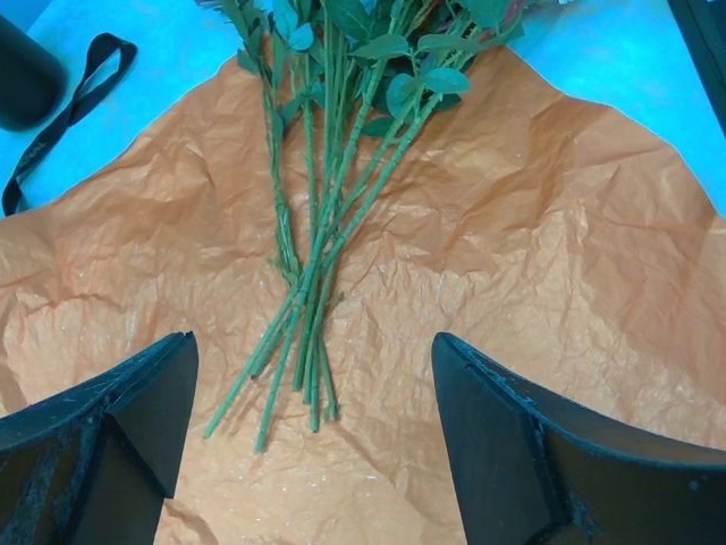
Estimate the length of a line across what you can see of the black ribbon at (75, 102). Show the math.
Real span ≈ 21.2 cm
Opposite edges: (2, 205), (120, 40)
Span in pixels = √((120 − 2)² + (205 − 40)²) = 203 px
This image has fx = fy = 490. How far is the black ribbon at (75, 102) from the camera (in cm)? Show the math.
Distance = focal length × real span / span in pixels = 490 × 21.2 / 203 = 51.2 cm
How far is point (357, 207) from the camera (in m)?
0.38
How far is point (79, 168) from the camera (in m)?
0.50
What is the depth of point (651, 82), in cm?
34.3
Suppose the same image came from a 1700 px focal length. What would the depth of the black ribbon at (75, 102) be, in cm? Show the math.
Distance = focal length × real span / span in pixels = 1700 × 21.2 / 203 = 177.5 cm
